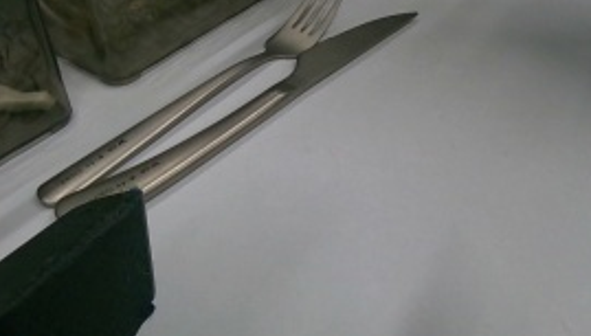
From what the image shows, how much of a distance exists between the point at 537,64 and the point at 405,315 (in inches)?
7.63

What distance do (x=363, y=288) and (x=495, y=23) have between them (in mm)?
224

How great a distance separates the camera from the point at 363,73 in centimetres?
25.6

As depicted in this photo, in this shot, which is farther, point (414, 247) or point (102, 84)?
point (102, 84)

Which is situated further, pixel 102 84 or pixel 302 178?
pixel 102 84

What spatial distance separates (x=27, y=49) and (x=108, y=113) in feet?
0.145

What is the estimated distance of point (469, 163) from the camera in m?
0.213

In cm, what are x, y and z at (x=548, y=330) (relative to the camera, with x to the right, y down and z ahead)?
(8.9, 5.7, 15.8)

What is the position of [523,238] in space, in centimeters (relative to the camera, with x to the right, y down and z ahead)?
(9.3, 2.9, 18.5)

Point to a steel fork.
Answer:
[194,99]

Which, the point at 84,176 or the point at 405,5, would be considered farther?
the point at 405,5

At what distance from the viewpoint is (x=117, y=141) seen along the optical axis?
20.7cm

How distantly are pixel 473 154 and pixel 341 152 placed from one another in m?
0.063

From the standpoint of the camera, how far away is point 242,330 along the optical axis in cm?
15.4

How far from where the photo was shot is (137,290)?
81 millimetres

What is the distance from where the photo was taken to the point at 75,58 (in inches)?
9.25

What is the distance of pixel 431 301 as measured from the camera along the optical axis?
0.538 ft

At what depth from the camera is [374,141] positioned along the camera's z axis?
219 millimetres
